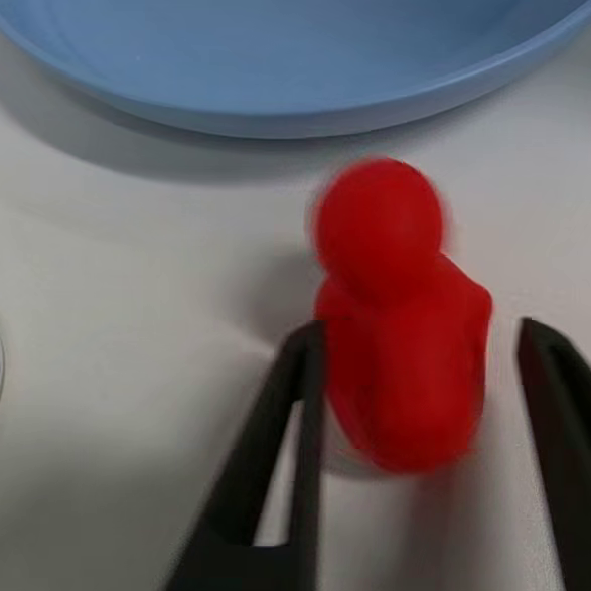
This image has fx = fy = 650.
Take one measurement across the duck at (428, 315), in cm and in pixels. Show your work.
True size ≈ 3.3 cm
Edge pixels: (316, 318), (491, 314)
Apparent size = √((491 - 316)² + (318 - 314)²) = 175 px
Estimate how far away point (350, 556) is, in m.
0.130
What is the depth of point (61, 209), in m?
0.170
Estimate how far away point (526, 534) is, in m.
0.130
